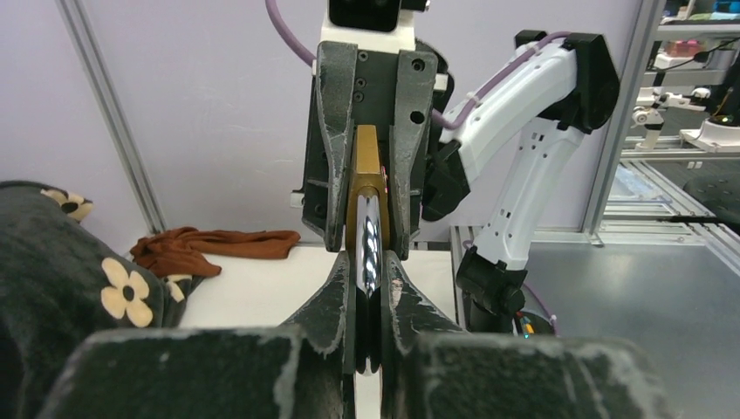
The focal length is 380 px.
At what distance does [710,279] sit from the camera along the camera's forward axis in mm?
668

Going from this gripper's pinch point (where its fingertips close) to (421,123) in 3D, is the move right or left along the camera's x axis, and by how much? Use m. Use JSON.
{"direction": "right", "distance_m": 0.025}

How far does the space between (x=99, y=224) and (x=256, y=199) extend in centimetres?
32.1

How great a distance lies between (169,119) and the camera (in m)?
0.804

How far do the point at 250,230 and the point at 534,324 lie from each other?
0.663 metres

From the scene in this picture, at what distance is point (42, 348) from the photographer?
43.1 centimetres

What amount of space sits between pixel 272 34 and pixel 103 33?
34.3 cm

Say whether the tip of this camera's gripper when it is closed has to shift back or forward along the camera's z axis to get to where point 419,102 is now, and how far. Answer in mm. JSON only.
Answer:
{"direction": "forward", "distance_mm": 45}

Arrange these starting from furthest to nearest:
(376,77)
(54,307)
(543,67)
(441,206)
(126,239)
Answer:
1. (126,239)
2. (54,307)
3. (543,67)
4. (441,206)
5. (376,77)

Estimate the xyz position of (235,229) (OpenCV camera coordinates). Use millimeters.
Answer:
(-347, 45, 929)

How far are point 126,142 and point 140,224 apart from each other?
0.645 ft

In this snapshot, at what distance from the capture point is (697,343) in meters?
0.554

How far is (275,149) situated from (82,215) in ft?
1.250

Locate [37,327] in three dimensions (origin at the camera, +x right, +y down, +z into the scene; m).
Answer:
(-0.391, 0.135, 0.432)

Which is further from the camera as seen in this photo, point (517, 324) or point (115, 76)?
point (115, 76)

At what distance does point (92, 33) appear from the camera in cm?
73.1

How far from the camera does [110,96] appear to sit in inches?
30.76

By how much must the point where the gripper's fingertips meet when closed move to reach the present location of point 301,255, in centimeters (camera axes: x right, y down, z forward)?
(-15.5, 7.4, 64.4)

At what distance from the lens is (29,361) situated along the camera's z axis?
1.369 feet

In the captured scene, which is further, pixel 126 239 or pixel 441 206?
pixel 126 239

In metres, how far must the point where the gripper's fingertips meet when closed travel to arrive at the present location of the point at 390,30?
0.141

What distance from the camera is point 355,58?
0.647ft

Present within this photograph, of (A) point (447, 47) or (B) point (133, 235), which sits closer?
(A) point (447, 47)

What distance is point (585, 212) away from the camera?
797 millimetres

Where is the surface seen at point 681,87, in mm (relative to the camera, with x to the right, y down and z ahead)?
(868, -351, 1061)

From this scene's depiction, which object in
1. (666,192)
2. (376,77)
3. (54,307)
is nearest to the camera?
(376,77)

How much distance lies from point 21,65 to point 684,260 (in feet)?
4.074
